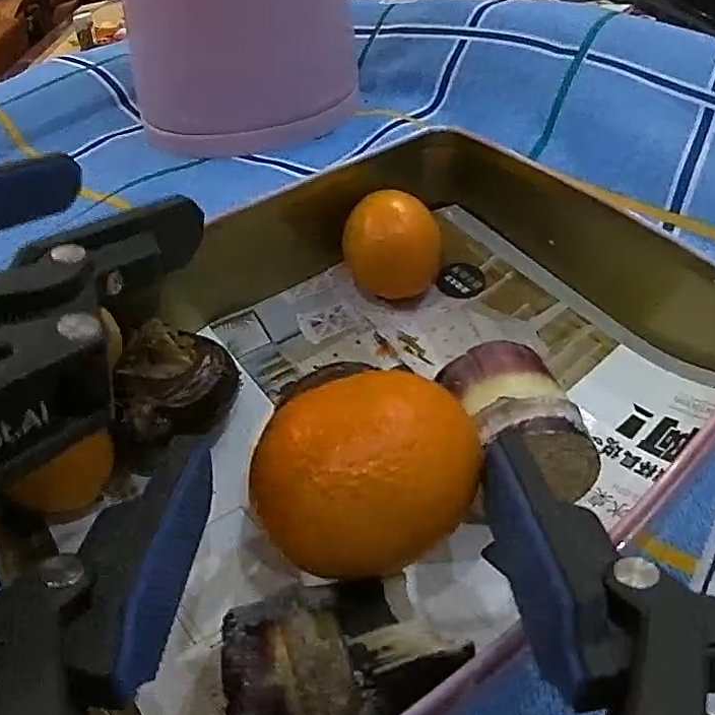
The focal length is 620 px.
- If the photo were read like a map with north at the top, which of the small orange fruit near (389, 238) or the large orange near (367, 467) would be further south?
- the large orange
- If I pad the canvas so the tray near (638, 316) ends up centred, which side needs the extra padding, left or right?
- right
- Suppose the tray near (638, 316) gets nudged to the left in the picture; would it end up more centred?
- yes
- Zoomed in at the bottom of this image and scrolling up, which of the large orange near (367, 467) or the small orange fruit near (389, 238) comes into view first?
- the large orange
